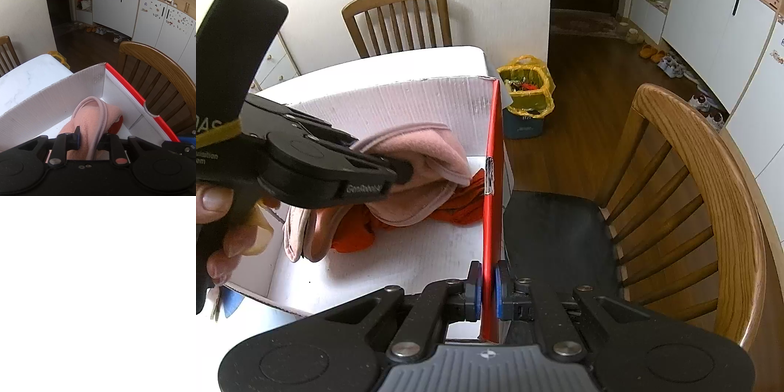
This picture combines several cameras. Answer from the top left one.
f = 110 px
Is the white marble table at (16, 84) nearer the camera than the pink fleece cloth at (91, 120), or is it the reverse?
The pink fleece cloth.
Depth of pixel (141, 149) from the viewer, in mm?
72 mm.
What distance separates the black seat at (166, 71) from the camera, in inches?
14.9 in.
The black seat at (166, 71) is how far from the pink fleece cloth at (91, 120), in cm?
40.2 cm.
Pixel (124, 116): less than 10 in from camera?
Yes.
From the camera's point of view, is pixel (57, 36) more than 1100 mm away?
Yes.
